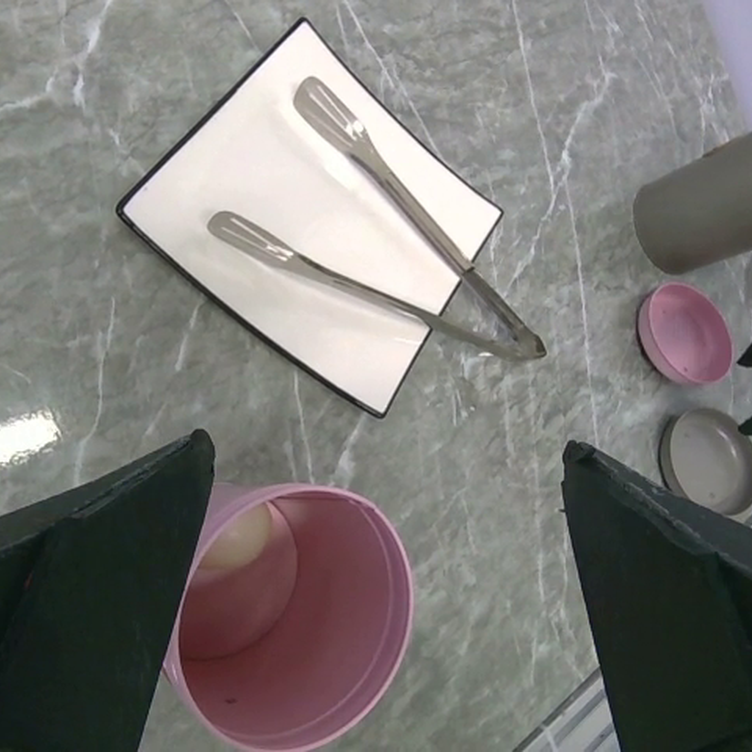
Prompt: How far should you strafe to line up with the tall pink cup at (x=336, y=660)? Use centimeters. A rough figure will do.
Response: 3 cm to the left

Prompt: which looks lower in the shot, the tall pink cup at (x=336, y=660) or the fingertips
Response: the tall pink cup at (x=336, y=660)

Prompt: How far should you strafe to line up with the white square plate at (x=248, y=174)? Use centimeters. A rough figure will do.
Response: 11 cm to the left

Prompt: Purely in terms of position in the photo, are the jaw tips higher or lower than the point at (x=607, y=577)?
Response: higher

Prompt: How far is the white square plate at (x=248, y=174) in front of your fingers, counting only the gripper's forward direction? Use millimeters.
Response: 291 mm

